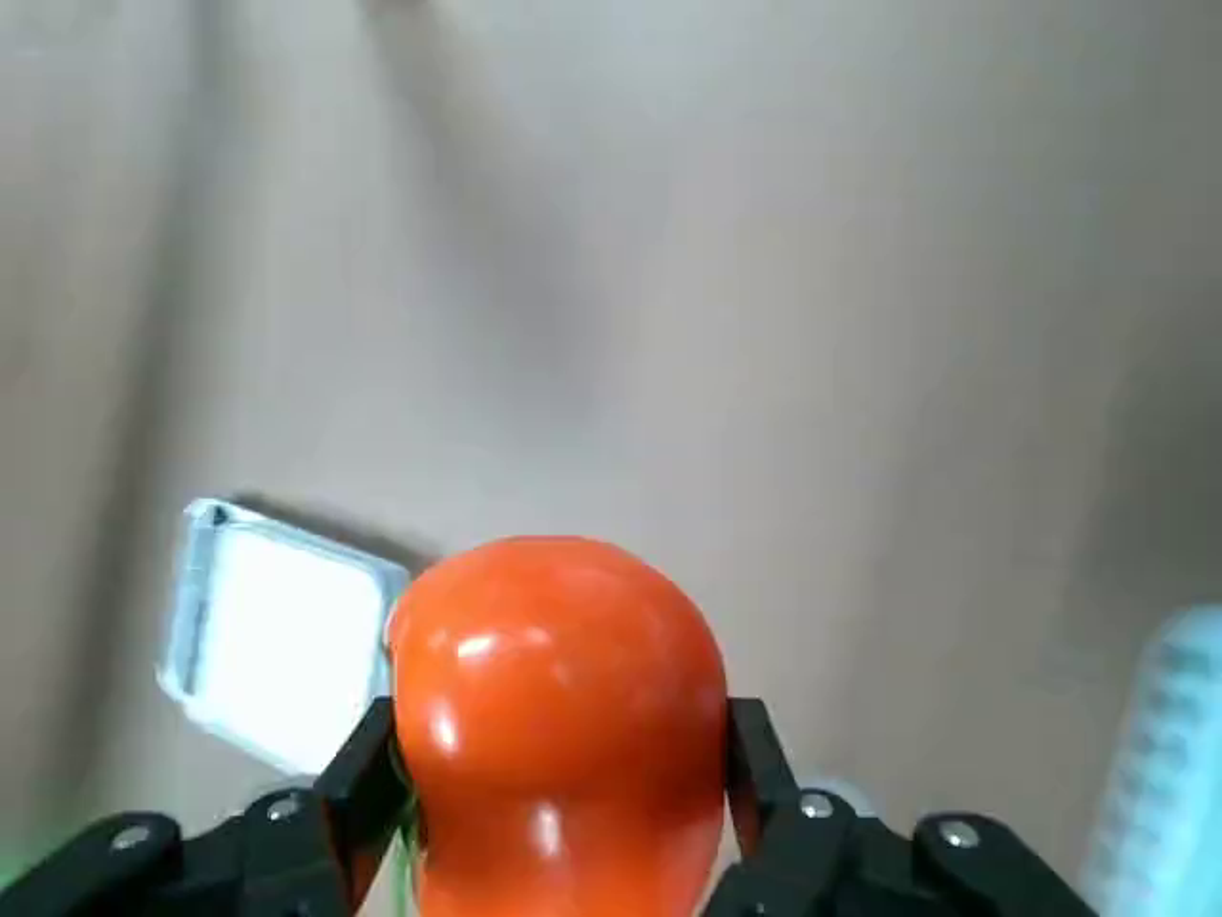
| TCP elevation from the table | 23.1 cm. |
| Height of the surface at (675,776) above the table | 24.6 cm. |
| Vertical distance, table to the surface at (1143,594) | 0.0 cm. |
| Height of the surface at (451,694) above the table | 26.8 cm. |
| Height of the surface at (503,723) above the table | 26.6 cm. |
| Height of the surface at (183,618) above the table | 2.0 cm. |
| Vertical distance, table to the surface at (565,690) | 26.0 cm. |
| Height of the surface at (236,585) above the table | 3.2 cm. |
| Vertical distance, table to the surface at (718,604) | 0.0 cm. |
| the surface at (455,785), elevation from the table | 26.9 cm. |
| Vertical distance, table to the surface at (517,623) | 25.9 cm. |
